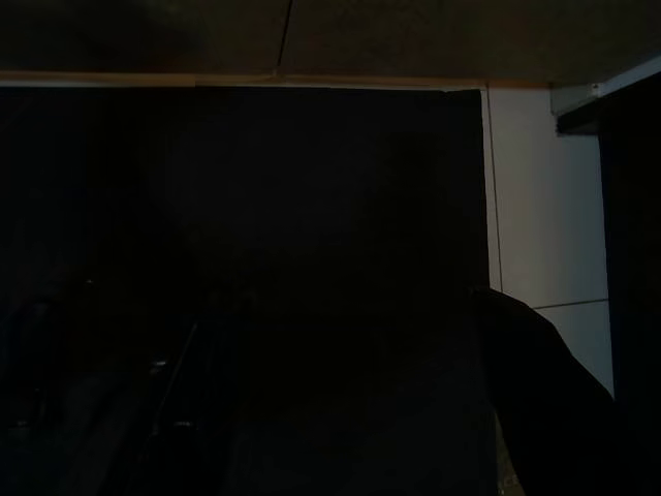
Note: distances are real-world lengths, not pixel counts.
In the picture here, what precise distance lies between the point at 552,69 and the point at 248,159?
509mm

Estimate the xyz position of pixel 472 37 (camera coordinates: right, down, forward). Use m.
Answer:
(0.185, -0.264, 0.539)

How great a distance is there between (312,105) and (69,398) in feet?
1.832

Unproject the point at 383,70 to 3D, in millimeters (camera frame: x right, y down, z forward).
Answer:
(81, -257, 627)

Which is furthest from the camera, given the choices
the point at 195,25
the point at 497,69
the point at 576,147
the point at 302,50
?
the point at 576,147

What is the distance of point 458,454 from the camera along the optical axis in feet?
2.318

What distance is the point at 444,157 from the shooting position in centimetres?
71.0

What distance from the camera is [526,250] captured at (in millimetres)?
740

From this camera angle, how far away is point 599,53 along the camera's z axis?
607mm

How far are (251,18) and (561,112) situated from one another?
1.876 feet

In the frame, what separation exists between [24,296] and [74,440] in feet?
0.706

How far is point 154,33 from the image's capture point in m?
0.473

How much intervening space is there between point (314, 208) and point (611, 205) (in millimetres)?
545

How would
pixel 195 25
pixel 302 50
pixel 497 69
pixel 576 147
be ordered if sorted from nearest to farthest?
pixel 195 25 → pixel 302 50 → pixel 497 69 → pixel 576 147

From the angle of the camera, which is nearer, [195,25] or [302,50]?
[195,25]

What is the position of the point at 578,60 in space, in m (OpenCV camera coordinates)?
(0.383, -0.279, 0.639)

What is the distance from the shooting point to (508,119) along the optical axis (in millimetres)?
736

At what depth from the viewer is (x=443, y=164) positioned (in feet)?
2.330

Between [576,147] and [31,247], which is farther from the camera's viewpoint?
[576,147]

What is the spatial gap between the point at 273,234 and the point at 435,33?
357mm

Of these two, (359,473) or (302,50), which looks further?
(359,473)

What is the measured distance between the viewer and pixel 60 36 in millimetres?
467

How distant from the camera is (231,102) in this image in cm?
64.3
